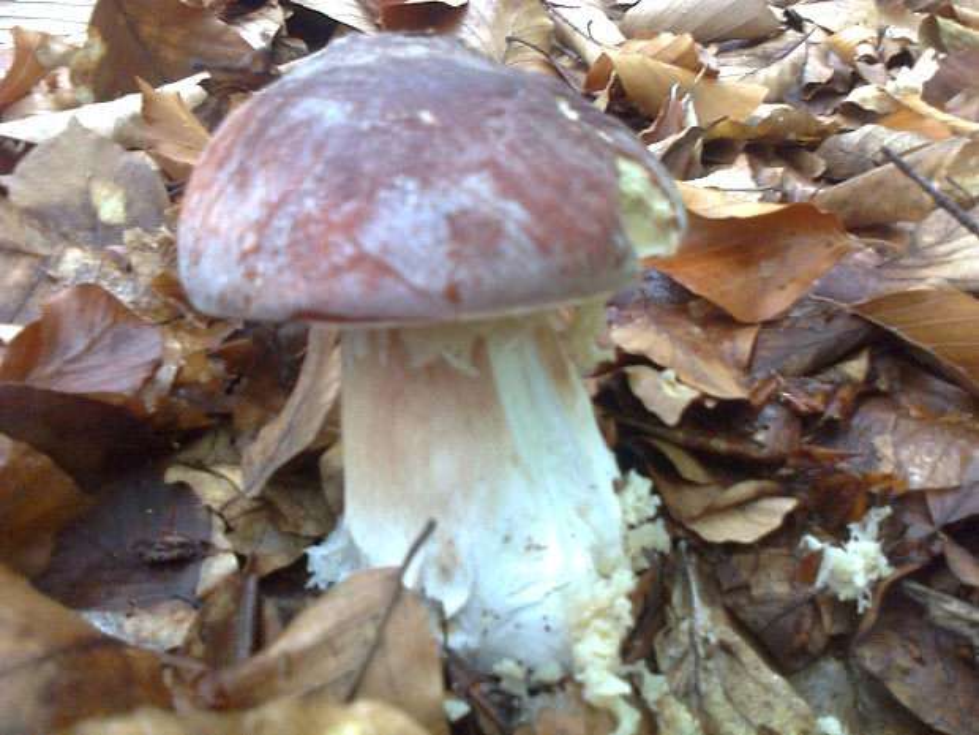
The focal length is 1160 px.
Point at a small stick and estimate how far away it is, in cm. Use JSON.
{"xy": [390, 606], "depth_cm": 25.1}
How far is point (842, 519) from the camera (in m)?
0.32
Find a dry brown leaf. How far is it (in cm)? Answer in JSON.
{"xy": [753, 253], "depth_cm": 35.3}
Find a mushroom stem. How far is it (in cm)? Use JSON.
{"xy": [480, 479], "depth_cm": 26.9}
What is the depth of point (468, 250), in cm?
22.2
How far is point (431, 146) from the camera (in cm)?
23.2
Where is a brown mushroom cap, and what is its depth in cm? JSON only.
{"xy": [408, 190], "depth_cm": 22.6}
